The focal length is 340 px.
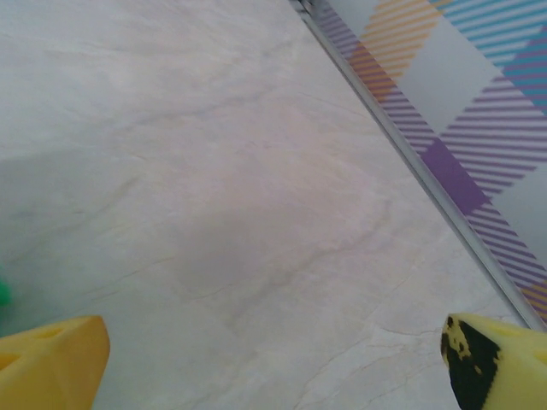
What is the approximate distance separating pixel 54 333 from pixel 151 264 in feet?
0.467

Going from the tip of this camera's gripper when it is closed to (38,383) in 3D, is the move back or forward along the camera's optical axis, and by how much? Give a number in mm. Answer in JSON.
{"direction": "back", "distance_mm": 25}

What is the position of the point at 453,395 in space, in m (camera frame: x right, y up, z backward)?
(0.121, -0.125, -0.218)

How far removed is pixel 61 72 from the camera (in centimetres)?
28.7

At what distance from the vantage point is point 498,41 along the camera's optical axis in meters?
0.298

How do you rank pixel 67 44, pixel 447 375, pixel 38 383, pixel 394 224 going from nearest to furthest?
pixel 38 383 → pixel 447 375 → pixel 394 224 → pixel 67 44

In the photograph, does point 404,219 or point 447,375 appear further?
point 404,219

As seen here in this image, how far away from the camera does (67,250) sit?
0.696 feet

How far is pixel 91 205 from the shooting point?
23.1 centimetres

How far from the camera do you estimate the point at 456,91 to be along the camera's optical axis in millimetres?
343

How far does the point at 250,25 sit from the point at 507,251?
14.55 inches

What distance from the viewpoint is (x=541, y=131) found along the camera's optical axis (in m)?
0.286

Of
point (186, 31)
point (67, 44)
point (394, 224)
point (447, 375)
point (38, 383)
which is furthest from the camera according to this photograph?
point (186, 31)

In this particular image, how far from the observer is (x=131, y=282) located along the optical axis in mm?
211

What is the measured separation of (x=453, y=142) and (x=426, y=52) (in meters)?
0.102

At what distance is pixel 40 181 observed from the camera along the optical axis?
0.232 m

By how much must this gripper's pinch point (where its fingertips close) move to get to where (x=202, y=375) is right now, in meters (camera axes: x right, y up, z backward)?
(-0.040, -0.063, -0.100)

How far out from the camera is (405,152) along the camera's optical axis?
0.359 metres

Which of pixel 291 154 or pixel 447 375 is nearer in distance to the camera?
pixel 447 375

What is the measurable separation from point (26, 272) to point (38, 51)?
208mm

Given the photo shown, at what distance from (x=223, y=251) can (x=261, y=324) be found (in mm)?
55

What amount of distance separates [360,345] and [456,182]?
24.1cm

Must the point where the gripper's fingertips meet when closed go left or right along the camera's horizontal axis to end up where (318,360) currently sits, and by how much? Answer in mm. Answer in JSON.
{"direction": "right", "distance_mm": 29}

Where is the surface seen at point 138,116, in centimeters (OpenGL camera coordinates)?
(-11.0, 7.5, -28.1)

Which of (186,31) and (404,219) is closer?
(404,219)

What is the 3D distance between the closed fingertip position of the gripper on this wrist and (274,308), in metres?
0.134

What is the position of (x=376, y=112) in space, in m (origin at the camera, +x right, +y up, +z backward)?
(0.123, 0.108, -0.385)
